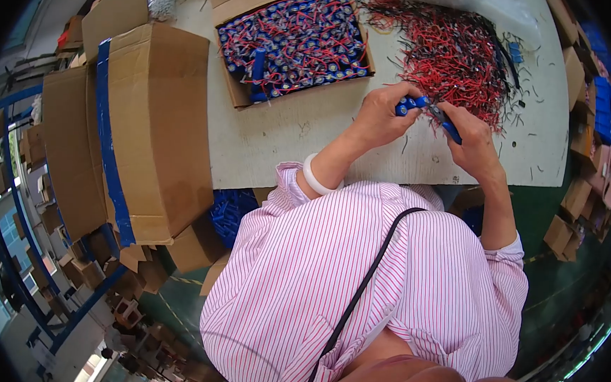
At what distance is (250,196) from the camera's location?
68.7cm

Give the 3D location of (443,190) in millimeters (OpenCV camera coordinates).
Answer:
(336, -5, 461)

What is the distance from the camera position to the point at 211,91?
361mm

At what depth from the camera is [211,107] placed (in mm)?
372

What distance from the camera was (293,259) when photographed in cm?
22.7

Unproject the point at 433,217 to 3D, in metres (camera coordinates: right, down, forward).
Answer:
(0.154, 0.031, 0.230)

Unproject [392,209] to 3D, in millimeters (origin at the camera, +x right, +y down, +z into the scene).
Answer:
(104, 22, 246)

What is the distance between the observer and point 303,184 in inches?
13.22

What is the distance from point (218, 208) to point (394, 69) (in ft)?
2.272

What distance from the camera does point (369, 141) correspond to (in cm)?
27.5

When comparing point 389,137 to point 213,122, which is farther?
point 213,122

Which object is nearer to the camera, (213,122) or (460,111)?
(460,111)

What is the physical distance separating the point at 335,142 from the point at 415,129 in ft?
0.490

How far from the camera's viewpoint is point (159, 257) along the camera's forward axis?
1877 mm

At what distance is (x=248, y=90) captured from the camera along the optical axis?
13.48 inches

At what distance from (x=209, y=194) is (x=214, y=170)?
5.0 cm

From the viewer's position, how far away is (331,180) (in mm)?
328

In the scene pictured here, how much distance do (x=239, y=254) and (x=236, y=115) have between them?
0.256m

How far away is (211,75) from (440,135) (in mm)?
431

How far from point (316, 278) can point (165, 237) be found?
253 millimetres
